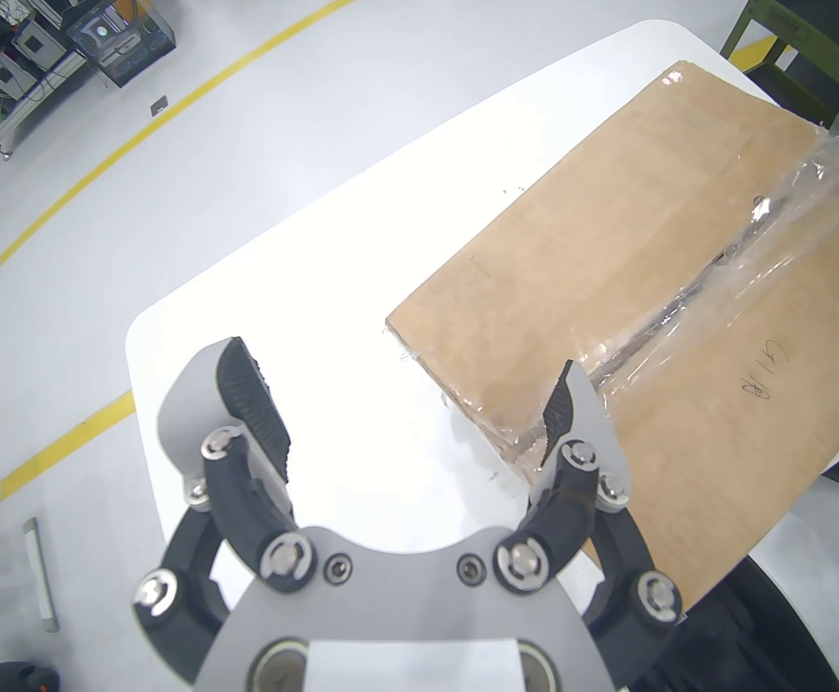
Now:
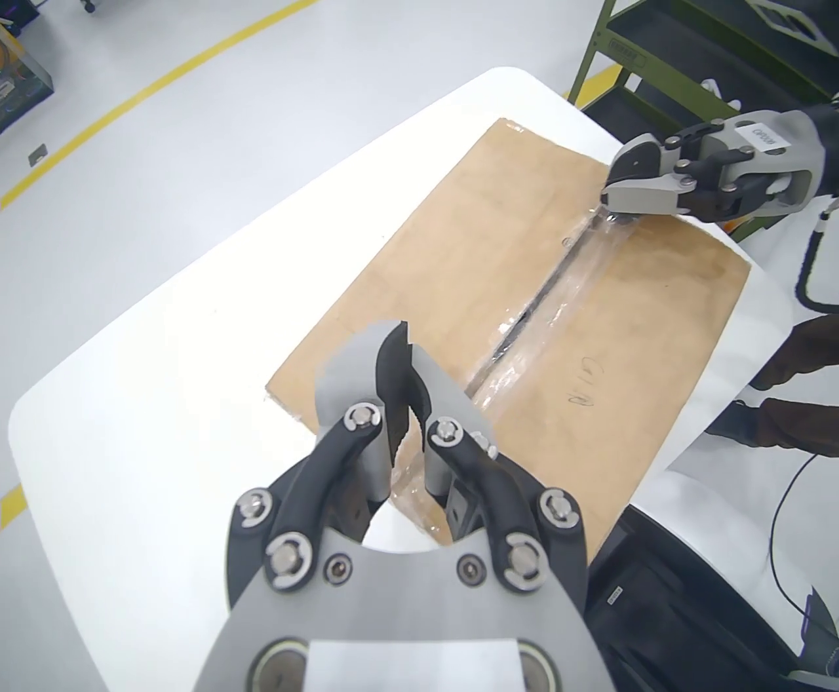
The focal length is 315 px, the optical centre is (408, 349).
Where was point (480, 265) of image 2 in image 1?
[648, 215]
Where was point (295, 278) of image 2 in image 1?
[402, 229]
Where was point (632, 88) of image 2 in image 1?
[783, 66]
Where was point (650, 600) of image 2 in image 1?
[716, 635]
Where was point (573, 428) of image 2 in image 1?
[742, 420]
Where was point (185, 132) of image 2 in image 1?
[294, 90]
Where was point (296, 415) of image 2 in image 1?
[415, 352]
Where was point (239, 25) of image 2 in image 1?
out of view
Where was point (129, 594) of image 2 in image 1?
hidden
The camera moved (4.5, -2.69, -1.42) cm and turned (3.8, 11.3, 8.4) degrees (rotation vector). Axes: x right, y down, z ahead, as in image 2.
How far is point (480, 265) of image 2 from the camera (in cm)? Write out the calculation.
Same point in image 1: (648, 215)
Lens distortion: too large to triangulate
Estimated depth ≈ 24.0 cm
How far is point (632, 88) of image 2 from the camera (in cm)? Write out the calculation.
Same point in image 1: (783, 66)
Lens distortion: too large to triangulate
Estimated depth ≈ 115.3 cm
